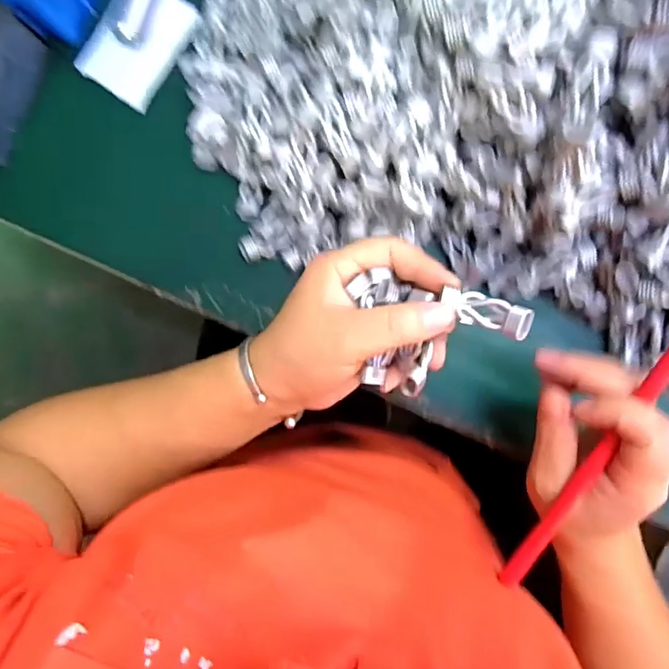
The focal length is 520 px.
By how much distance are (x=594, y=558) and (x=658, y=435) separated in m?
0.096

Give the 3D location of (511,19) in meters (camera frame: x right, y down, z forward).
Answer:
(0.078, -0.139, 0.231)

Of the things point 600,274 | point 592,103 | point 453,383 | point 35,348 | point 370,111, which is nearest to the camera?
point 592,103

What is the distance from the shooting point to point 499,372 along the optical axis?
37.8 centimetres

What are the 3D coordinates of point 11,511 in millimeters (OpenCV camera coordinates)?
(-134, 73, 212)

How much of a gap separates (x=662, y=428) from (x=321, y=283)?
173 millimetres

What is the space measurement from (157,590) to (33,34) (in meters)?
0.358

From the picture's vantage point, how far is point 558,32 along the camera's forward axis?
234mm

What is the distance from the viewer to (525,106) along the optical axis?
25.7 cm

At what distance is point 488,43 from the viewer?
23.8cm

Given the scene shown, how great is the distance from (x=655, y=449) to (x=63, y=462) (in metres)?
0.304

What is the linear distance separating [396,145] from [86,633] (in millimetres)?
256

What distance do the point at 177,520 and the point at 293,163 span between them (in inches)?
8.29

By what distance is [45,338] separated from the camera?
4.002ft

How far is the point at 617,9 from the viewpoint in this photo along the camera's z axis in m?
0.234

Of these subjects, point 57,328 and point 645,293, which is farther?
point 57,328

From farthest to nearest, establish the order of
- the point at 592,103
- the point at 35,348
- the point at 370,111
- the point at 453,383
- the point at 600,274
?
the point at 35,348 → the point at 453,383 → the point at 600,274 → the point at 370,111 → the point at 592,103

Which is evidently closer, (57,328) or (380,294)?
(380,294)

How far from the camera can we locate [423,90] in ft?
0.899

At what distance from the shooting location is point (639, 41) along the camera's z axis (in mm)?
238

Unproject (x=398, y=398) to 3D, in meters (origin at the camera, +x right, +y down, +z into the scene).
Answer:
(0.045, 0.045, 0.366)

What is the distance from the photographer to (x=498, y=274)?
33.7 cm

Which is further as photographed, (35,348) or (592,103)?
(35,348)
